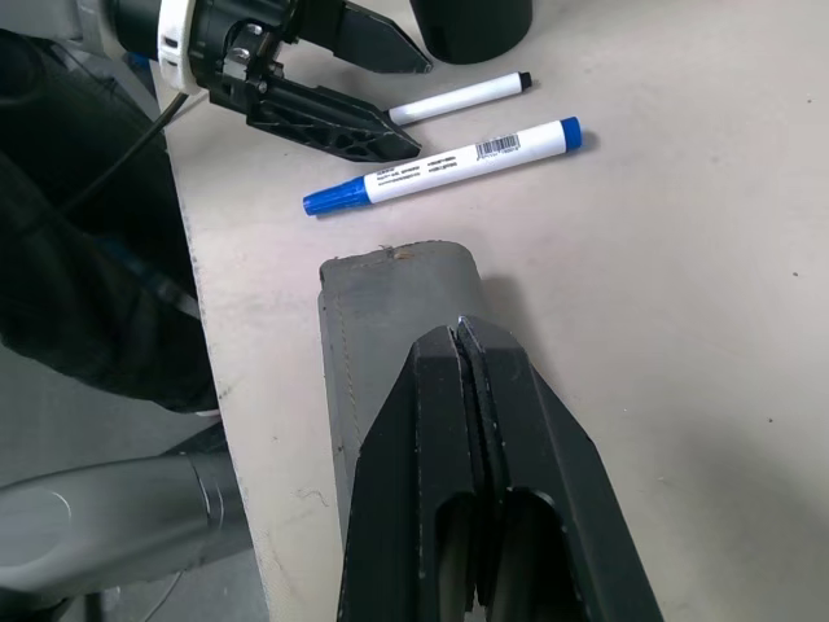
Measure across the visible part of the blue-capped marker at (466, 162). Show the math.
Actual span: about 12.2 cm
Opposite edges: (305, 206), (581, 131)
Span in the image = sqrt((581 - 305)^2 + (206 - 131)^2) = 286 px
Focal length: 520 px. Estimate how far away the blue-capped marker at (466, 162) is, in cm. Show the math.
Depth = focal length * actual span / span in the image = 520 * 12.2 / 286 = 22.2 cm
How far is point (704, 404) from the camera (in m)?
0.158
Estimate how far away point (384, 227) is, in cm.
22.7
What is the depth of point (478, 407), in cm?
7.1
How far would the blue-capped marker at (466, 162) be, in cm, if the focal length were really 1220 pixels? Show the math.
Depth = focal length * actual span / span in the image = 1220 * 12.2 / 286 = 52.0 cm
